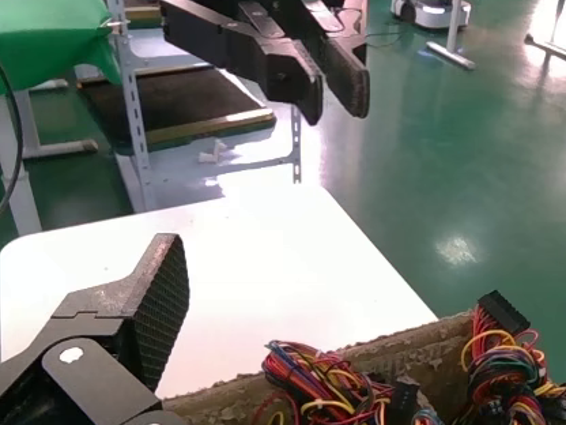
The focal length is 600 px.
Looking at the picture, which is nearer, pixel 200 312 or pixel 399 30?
pixel 200 312

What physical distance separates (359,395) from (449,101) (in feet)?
10.175

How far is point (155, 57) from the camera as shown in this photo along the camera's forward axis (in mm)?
1535

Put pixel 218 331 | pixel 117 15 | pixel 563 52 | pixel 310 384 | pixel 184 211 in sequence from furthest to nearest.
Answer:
pixel 563 52
pixel 117 15
pixel 184 211
pixel 218 331
pixel 310 384

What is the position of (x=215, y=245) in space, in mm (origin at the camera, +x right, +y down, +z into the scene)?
(-112, 57, 1025)

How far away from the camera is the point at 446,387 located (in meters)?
0.485

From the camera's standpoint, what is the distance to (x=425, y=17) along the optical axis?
14.515ft

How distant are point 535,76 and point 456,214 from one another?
5.769ft

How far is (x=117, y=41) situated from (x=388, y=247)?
1.197 meters

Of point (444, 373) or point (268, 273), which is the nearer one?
point (444, 373)

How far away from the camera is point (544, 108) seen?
318.6 cm

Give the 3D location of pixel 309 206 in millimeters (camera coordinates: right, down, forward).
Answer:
(52, -11, 1129)

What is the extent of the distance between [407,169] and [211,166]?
45.78 inches

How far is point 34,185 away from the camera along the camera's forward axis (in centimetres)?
237.9

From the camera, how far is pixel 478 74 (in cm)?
363.8

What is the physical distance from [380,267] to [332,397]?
577 mm

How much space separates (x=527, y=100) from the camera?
3.262m

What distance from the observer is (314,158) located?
109.64 inches

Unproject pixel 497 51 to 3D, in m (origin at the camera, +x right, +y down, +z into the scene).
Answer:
(1.491, -1.122, 3.999)

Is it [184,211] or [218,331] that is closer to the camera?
[218,331]

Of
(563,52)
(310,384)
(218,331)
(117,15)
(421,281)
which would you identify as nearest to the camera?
(310,384)

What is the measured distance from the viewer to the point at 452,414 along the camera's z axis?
501mm

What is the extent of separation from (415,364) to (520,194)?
2.171 meters
